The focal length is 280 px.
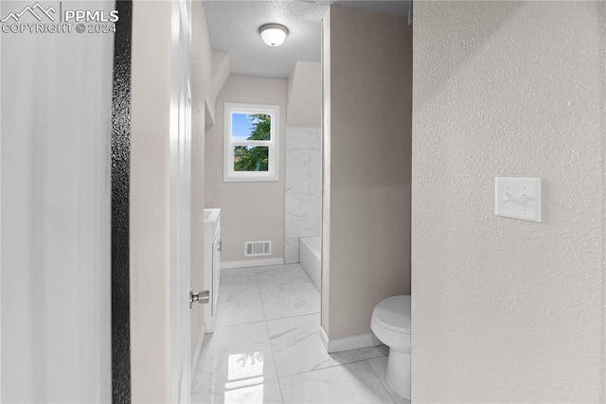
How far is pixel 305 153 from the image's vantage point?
3846 mm

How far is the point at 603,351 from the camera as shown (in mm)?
627

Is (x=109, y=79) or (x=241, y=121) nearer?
(x=109, y=79)

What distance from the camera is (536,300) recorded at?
2.48 ft

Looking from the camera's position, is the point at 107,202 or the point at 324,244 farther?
the point at 324,244

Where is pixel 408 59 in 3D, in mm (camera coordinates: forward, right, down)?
(2025, 762, -1032)

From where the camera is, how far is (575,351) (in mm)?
673

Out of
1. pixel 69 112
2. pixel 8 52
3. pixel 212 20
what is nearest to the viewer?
pixel 8 52

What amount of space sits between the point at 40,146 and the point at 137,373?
0.91ft

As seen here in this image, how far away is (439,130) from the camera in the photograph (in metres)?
1.06

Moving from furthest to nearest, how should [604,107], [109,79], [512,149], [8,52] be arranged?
[512,149] → [604,107] → [109,79] → [8,52]

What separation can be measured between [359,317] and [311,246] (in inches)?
59.8

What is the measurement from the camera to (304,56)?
113 inches

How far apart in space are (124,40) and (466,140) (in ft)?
3.23

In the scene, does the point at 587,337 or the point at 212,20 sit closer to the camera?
the point at 587,337

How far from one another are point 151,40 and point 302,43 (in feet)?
8.51

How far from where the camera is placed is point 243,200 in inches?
144

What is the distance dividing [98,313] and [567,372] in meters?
1.00

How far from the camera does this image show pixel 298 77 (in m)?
3.15

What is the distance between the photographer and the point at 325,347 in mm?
1989

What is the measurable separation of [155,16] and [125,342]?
15.5 inches

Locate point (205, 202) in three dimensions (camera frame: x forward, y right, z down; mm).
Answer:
(3264, -1128, 0)

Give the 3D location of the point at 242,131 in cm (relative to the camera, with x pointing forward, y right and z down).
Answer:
(370, -79, -92)
